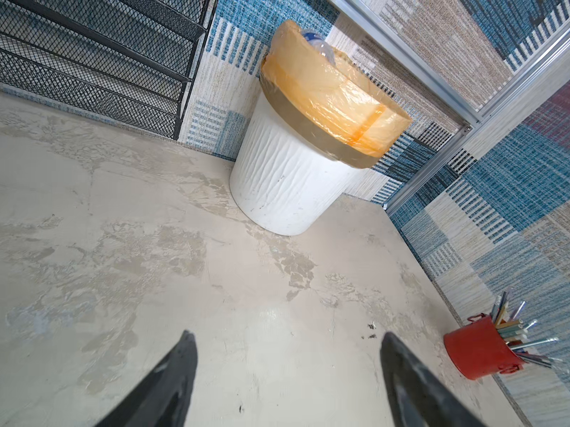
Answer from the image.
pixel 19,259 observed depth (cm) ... 26.9
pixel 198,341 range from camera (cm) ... 30.7
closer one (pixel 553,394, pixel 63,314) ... pixel 63,314
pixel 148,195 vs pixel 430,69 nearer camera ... pixel 148,195
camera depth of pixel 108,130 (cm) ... 45.3
